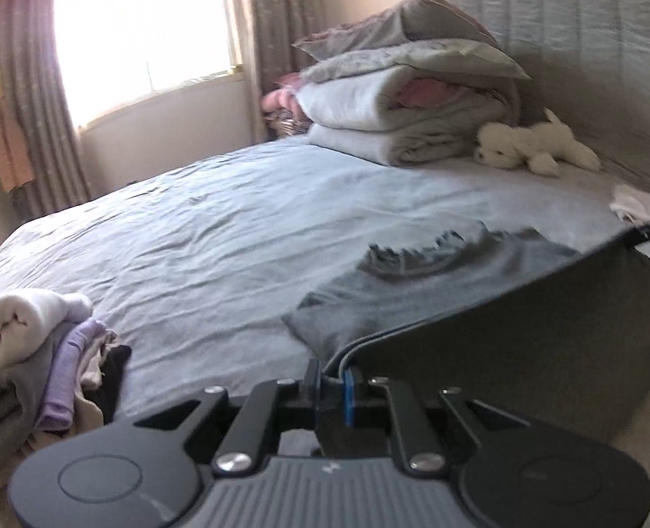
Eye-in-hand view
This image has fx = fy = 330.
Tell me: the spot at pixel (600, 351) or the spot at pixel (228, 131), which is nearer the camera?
the spot at pixel (600, 351)

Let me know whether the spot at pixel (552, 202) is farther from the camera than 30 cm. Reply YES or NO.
YES

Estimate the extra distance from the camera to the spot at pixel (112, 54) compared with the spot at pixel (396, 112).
96.1 cm

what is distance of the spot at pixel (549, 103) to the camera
69.5 cm

